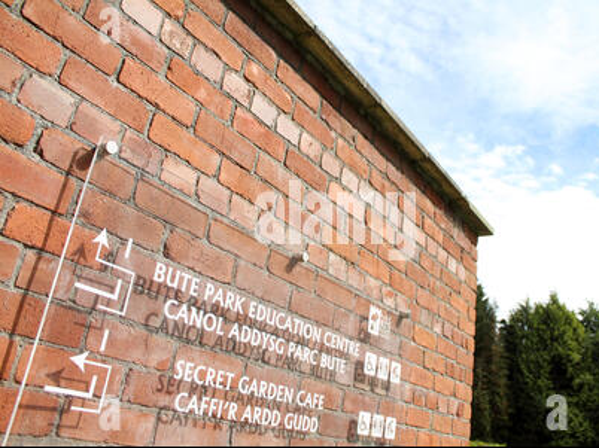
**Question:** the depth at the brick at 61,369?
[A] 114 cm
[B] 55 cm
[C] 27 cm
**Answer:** A

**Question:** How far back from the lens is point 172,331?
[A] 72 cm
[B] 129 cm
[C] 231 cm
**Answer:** B

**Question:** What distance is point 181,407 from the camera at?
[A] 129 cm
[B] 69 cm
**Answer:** A

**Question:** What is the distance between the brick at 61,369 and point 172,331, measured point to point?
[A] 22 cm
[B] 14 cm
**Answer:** A

